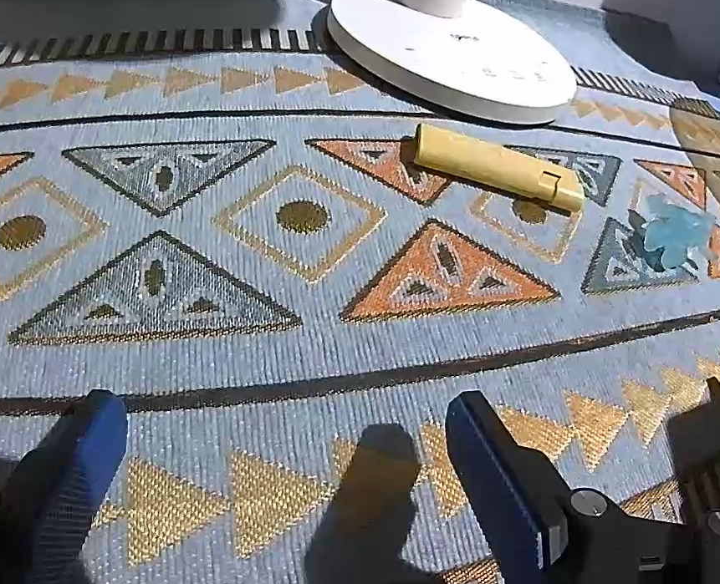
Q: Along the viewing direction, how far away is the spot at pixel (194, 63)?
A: roughly 22.6 centimeters
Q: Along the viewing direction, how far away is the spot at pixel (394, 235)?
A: roughly 18.3 centimeters
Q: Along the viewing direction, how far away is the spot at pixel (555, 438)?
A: roughly 14.8 centimeters
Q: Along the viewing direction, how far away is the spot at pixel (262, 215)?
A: roughly 17.5 centimeters
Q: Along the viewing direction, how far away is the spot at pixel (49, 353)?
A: roughly 12.4 centimeters
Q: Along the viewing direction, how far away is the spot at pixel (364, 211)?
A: roughly 18.7 centimeters
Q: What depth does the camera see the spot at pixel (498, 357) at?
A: roughly 16.2 centimeters
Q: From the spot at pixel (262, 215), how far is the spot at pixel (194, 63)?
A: roughly 11.1 centimeters
